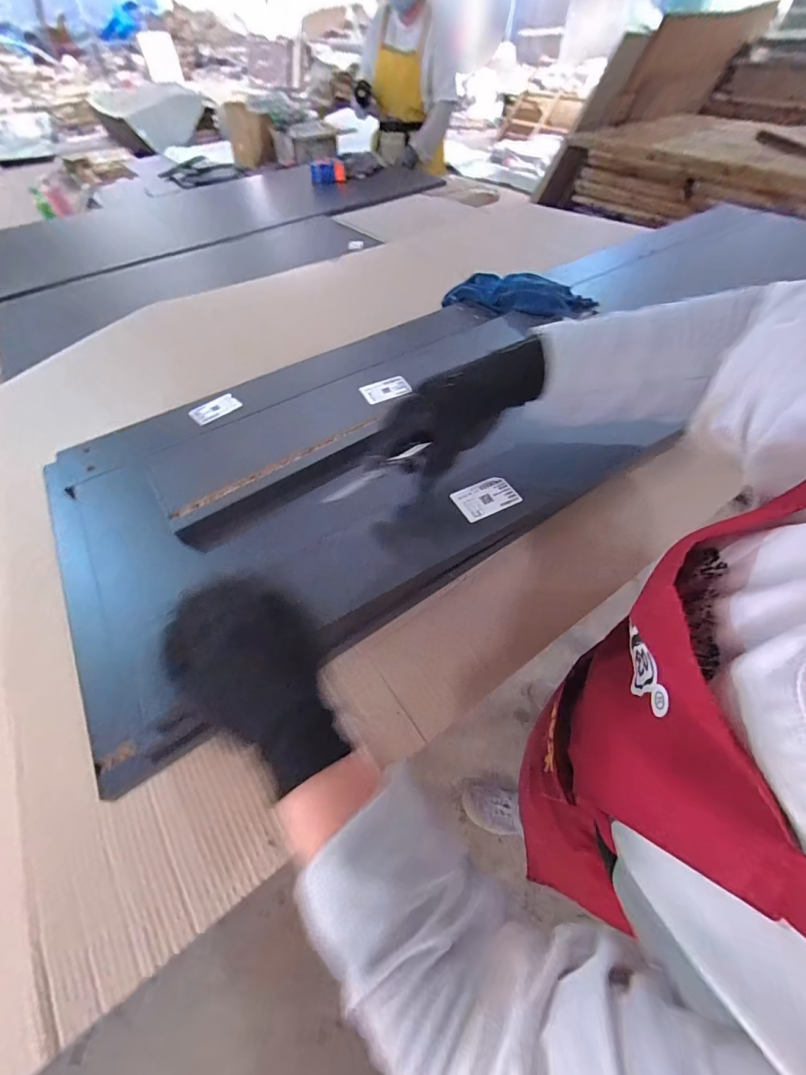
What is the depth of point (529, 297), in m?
0.606
